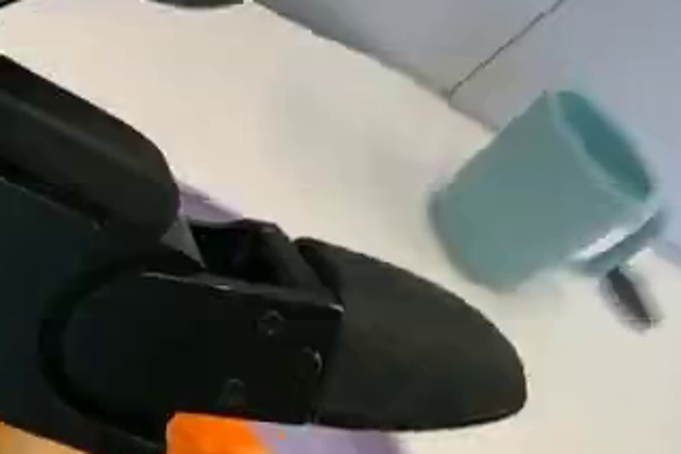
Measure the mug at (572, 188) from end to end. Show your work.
True size ≈ 10.0 cm
Edges: (471, 276), (628, 141)
Size in the image = √((628 - 471)² + (276 - 141)²) = 207 px
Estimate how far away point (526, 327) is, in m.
0.41
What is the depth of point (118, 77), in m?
0.37
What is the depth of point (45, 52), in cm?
35.7
